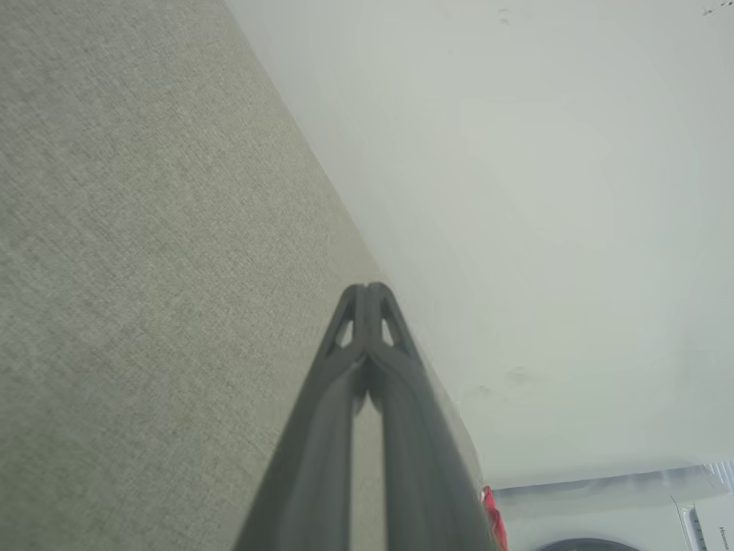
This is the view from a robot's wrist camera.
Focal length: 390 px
From where the picture was taken, the spot at pixel (645, 91) is about 20.6 inches away.
The distance from the camera to the spot at pixel (728, 113) is 20.6 inches.
Comparing the spot at pixel (471, 121) with the spot at pixel (418, 273), the nearer to the camera is the spot at pixel (471, 121).
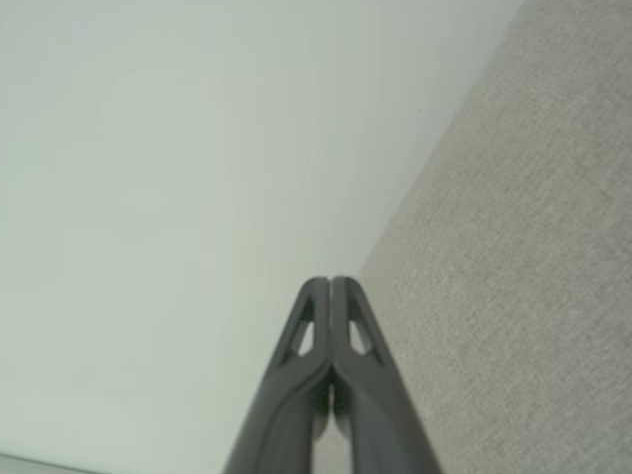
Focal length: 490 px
From where the picture was taken, the spot at pixel (241, 222) is about 28.0 inches away.
The distance from the camera to the spot at pixel (548, 68) is 11.2 inches.
Comparing the spot at pixel (139, 93) with the spot at pixel (606, 335), the nearer to the camera is the spot at pixel (606, 335).
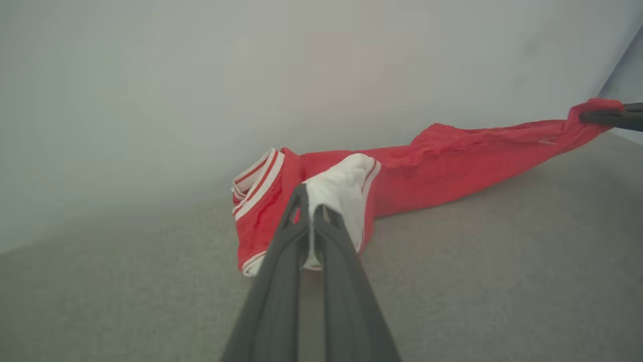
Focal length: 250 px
From where the picture was taken, the spot at pixel (139, 123) is about 15.8 inches away.
The distance from the camera to the spot at pixel (94, 22) is 12.2 inches.
Comparing the spot at pixel (438, 294) with the spot at pixel (170, 161), the nearer to the camera is the spot at pixel (438, 294).
